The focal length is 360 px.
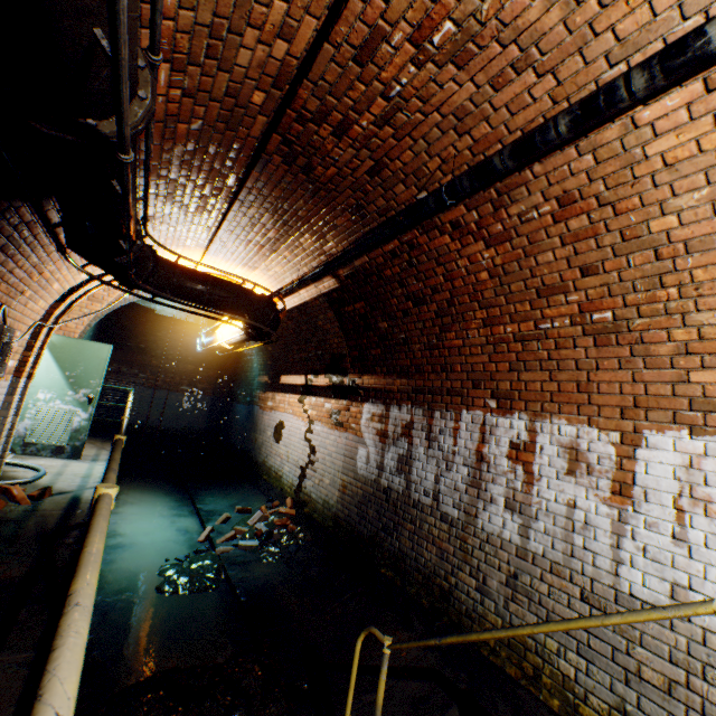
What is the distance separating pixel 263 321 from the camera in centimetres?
493

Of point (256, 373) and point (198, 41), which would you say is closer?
point (198, 41)

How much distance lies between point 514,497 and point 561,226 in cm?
237

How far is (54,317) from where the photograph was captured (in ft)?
16.7

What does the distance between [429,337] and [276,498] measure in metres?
5.28

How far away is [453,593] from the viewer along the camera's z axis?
364 cm

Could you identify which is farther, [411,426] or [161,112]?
[411,426]

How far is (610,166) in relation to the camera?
2.29 meters

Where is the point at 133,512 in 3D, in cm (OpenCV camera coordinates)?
(-441, 304, 703)

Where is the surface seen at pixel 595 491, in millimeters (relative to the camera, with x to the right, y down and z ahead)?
(1838, 1034, 2768)

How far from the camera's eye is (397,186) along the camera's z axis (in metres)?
3.35

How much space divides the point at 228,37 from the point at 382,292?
3000 millimetres

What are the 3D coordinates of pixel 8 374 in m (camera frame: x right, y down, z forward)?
(-4.46, 0.21, 4.57)

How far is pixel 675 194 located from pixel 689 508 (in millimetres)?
1976

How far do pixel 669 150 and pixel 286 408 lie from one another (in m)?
7.69

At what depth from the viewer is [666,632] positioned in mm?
2281

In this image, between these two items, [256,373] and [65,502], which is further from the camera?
[256,373]

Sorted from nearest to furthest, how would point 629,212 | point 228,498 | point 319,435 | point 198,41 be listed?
1. point 198,41
2. point 629,212
3. point 319,435
4. point 228,498

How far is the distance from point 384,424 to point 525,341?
96.7 inches

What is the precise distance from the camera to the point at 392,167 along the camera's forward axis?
318cm

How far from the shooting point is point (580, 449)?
2.91 meters

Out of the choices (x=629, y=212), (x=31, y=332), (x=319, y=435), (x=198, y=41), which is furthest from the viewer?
(x=319, y=435)

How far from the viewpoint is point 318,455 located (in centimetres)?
664
